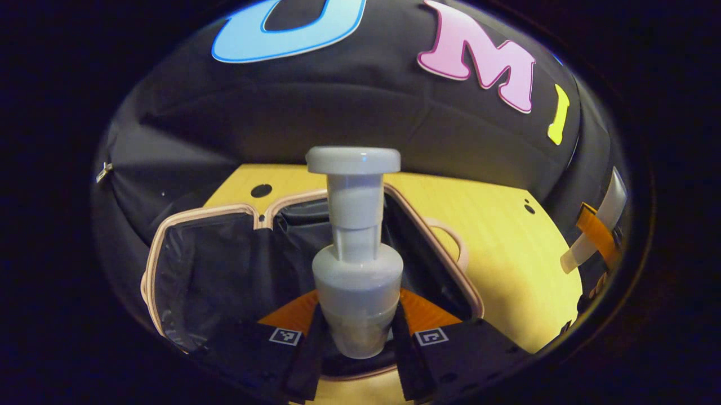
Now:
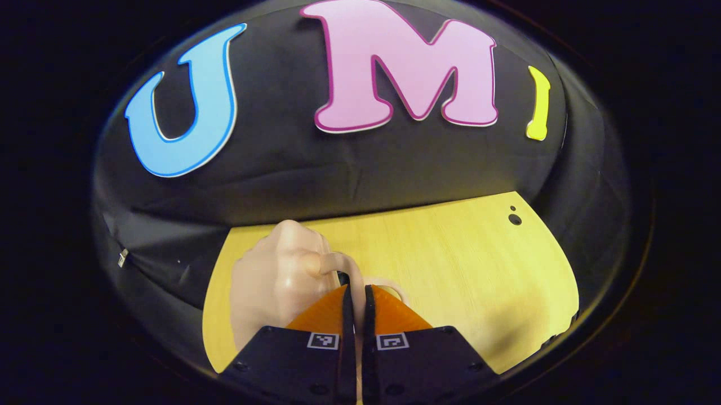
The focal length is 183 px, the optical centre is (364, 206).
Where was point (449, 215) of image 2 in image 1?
[479, 190]
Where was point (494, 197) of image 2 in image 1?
[511, 189]
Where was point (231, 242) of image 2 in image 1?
[234, 181]
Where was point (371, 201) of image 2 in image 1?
[421, 152]
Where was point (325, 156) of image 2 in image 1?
[408, 86]
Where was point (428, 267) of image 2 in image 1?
[468, 227]
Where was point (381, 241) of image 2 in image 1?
[420, 196]
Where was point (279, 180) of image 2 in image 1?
[351, 97]
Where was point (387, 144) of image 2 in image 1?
[458, 97]
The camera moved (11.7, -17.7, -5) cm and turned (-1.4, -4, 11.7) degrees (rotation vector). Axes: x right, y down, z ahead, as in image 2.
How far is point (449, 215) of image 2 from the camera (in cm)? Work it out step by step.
In image 1: (479, 190)
Lens distortion: too large to triangulate
Estimated depth ≈ 51.6 cm
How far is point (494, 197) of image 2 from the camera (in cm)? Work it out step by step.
In image 1: (511, 189)
Lens distortion: too large to triangulate
Estimated depth ≈ 55.2 cm
